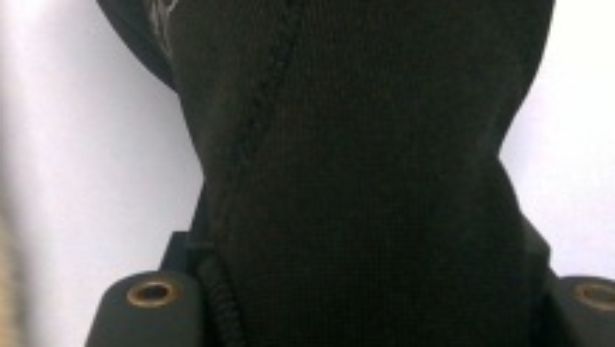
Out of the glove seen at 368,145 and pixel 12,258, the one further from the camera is pixel 12,258.
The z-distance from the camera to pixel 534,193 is 5.8 inches.
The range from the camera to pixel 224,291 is 3.1 inches.
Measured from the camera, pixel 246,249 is 3.0 inches away.
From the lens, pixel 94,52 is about 6.2 inches away.
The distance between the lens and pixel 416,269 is 2.8 inches.
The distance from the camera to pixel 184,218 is 5.7 inches.
